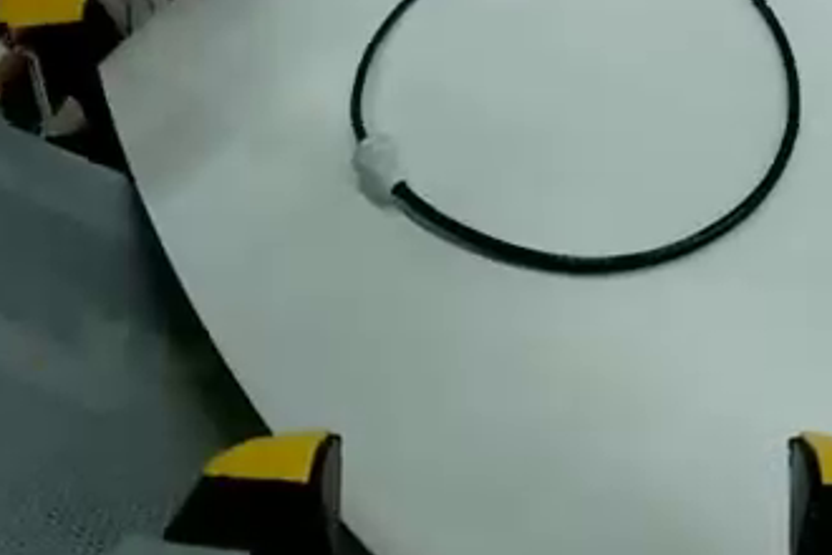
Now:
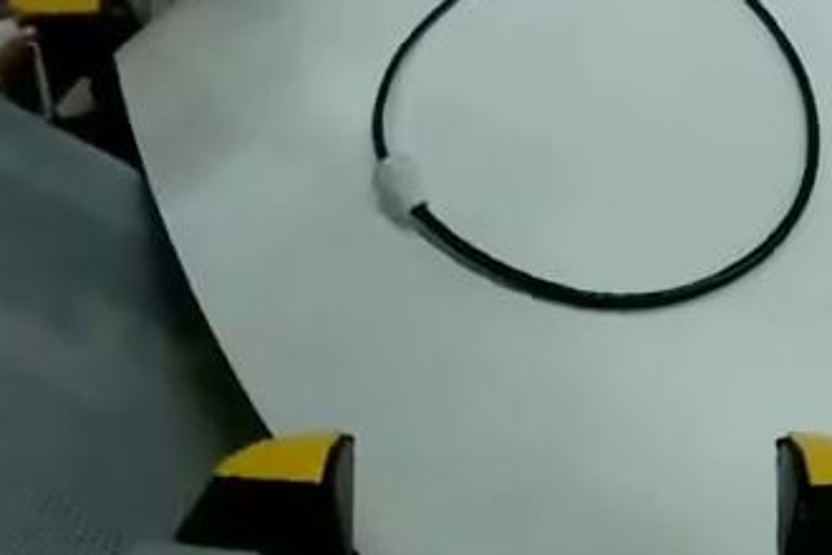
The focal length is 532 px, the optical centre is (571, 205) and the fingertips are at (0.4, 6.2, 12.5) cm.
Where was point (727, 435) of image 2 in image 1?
[714, 398]
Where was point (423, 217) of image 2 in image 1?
[404, 194]
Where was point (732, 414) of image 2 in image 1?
[719, 379]
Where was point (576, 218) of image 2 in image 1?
[554, 185]
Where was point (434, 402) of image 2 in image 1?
[421, 379]
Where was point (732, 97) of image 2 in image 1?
[709, 60]
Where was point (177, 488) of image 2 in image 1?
[171, 487]
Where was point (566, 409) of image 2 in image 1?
[550, 378]
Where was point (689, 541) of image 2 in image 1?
[680, 511]
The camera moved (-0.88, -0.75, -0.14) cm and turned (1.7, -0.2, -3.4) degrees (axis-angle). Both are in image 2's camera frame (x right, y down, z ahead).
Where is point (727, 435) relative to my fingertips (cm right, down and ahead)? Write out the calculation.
Match in image 1: (714, 398)
Lens distortion: too large to triangulate
Estimated depth ≈ 18.3 cm
Right of the camera ≈ 5.9 cm
Down from the camera ≈ 8.7 cm
Offset = (right, down, depth) − fingertips = (5.9, 8.7, 18.3) − (0.4, 6.2, 12.5) = (5.5, 2.5, 5.8) cm
Would closing now pinch that exact spot? no
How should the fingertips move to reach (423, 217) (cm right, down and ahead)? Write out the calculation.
Match in image 1: (404, 194)
Lens distortion: too large to triangulate
Estimated depth ≈ 24.0 cm
Right of the camera ≈ -6.9 cm
Down from the camera ≈ 0.5 cm
Offset = (right, down, depth) − fingertips = (-6.9, 0.5, 24.0) − (0.4, 6.2, 12.5) = (-7.3, -5.7, 11.5) cm
Would closing now pinch that exact spot? no
